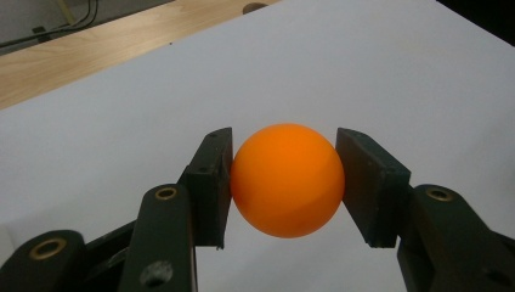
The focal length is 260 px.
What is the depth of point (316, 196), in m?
0.087
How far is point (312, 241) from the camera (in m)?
0.212
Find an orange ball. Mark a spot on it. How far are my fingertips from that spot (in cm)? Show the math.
Where the fingertips would meet: at (281, 150), depth ≈ 11.2 cm
Orange ball: at (287, 168), depth ≈ 8.7 cm
Forward = object depth - fingertip depth = 8.7 - 11.2 = -2.5 cm
Right of the fingertips ≈ 0.0 cm
Down from the fingertips ≈ 0.5 cm
Total distance = √(forward² + right² + down²) = √((-2.5)² + 0.0² + 0.5²) = 2.5 cm
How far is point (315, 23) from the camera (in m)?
0.358
